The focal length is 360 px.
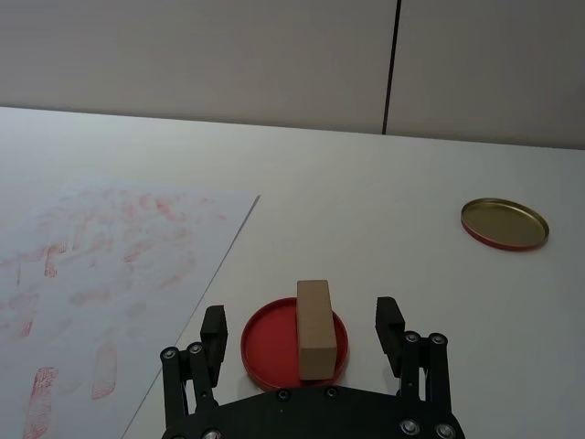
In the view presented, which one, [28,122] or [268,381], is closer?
[268,381]

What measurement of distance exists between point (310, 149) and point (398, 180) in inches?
4.35

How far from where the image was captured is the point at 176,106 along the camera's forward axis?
49.2cm

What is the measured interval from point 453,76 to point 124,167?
1.237 ft

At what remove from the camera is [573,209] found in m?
0.320

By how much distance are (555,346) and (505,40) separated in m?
0.298

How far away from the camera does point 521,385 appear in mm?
200

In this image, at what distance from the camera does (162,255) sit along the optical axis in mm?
292

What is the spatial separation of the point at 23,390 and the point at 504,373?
0.275 m

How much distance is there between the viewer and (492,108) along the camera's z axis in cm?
40.0

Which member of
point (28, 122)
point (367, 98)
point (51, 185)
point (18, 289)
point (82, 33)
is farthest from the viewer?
point (28, 122)

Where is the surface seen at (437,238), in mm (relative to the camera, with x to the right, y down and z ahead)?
(122, 15, 298)

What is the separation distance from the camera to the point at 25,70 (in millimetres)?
510

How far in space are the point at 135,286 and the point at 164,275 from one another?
0.022m

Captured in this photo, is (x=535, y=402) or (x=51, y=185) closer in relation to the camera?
(x=535, y=402)

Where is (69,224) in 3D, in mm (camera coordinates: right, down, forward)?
(-201, 4, 324)

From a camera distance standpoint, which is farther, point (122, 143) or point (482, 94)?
point (122, 143)

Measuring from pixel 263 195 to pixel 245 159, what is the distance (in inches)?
2.85

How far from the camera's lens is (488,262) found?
0.275 m

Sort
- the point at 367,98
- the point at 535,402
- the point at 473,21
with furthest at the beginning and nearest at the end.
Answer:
the point at 367,98, the point at 473,21, the point at 535,402

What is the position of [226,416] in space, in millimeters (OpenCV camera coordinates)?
(-19, 56, 103)

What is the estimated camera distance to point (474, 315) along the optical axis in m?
0.238

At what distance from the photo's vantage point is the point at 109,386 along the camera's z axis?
20.5 cm
